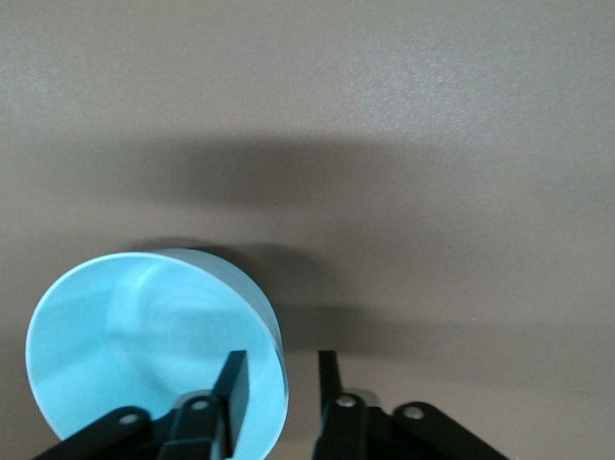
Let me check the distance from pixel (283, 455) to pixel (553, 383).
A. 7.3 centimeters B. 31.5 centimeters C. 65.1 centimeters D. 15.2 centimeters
D
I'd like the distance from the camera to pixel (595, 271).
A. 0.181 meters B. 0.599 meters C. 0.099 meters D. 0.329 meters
A
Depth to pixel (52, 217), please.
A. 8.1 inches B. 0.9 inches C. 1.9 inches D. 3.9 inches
A
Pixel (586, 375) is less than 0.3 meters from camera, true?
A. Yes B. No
A
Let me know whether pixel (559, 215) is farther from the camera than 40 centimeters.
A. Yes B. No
B
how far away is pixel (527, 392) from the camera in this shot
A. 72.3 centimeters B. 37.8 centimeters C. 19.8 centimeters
C
